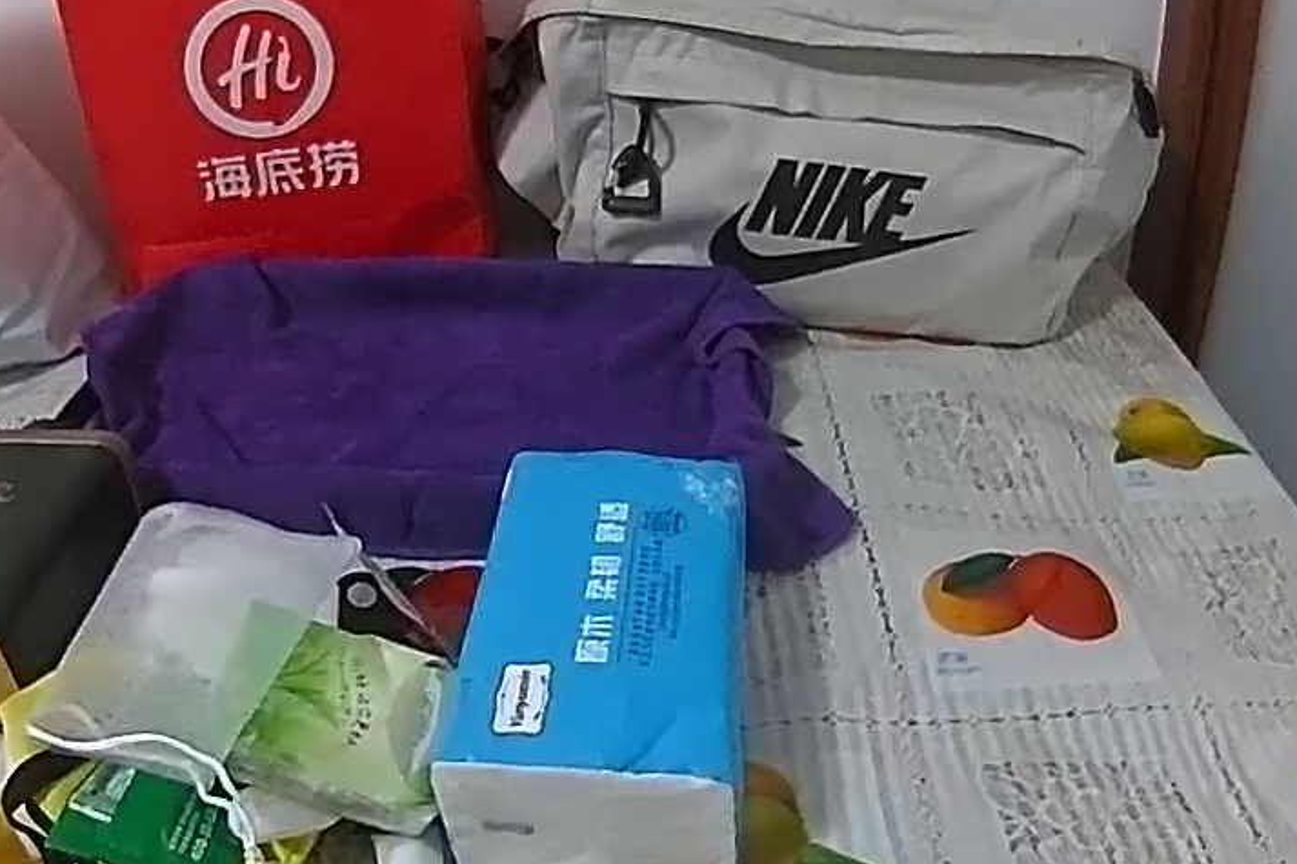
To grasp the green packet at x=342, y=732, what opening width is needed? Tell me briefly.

0.053 meters

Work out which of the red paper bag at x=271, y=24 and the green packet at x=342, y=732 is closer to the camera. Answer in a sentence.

The green packet is closer to the camera.

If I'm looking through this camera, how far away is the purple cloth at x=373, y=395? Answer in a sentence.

It's 0.571 meters away.

